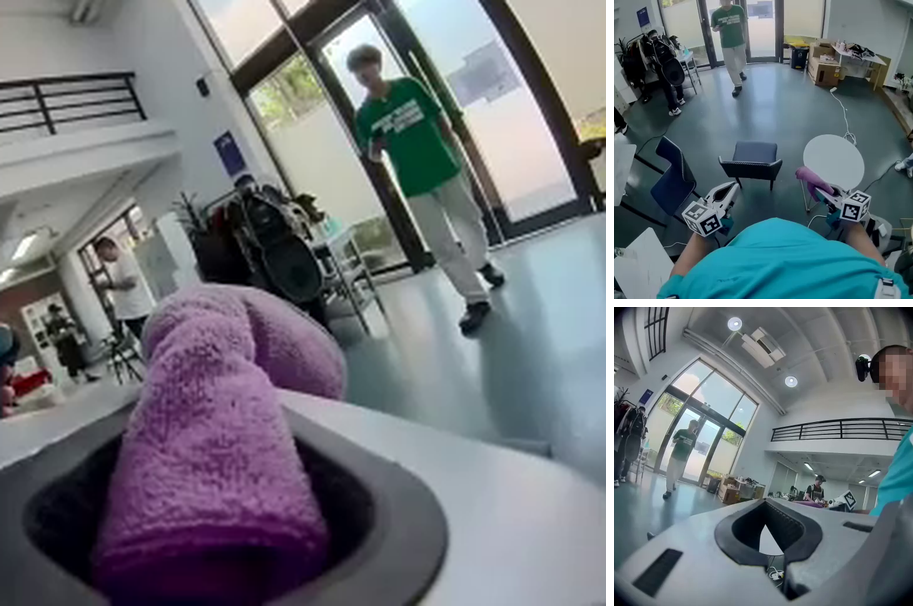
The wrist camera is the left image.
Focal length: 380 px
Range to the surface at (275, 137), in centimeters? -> 385.9cm
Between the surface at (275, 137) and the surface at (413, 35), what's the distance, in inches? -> 69.8in
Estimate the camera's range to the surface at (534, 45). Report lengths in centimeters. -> 238.6cm
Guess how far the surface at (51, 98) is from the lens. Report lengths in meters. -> 3.034m
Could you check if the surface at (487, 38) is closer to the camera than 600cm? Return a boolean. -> true
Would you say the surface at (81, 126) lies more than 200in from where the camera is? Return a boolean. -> false
